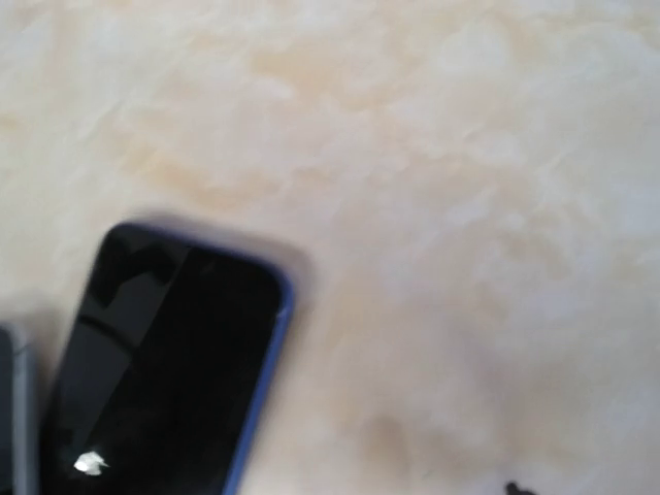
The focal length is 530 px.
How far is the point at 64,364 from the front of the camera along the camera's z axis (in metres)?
0.16

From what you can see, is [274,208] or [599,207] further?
[274,208]

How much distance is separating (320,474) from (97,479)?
7.1 centimetres

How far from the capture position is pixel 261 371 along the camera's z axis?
0.480 feet

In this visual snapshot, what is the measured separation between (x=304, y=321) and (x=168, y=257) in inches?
1.85

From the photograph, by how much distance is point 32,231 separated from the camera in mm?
187

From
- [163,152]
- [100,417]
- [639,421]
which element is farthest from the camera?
[163,152]

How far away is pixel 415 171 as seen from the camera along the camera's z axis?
16.1 centimetres

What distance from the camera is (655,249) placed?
0.458 feet

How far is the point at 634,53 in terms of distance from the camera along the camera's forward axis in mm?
154

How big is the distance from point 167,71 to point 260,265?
0.09 meters

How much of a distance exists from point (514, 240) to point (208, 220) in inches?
3.81

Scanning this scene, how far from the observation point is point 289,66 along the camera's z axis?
0.18 m

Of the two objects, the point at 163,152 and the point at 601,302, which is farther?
the point at 163,152

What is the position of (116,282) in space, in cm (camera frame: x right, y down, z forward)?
(-6.8, 1.1, 16.4)

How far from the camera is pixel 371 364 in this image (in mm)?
150

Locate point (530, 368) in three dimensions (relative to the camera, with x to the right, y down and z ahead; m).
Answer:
(0.058, 0.034, 0.140)

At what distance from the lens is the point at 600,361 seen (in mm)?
136

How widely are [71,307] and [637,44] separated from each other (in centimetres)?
21.6

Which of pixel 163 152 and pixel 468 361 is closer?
pixel 468 361

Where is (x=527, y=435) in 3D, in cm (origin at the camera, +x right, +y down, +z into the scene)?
(5.6, 5.2, 13.6)

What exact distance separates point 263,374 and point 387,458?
0.04 metres

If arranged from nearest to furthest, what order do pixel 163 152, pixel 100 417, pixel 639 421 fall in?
pixel 639 421
pixel 100 417
pixel 163 152
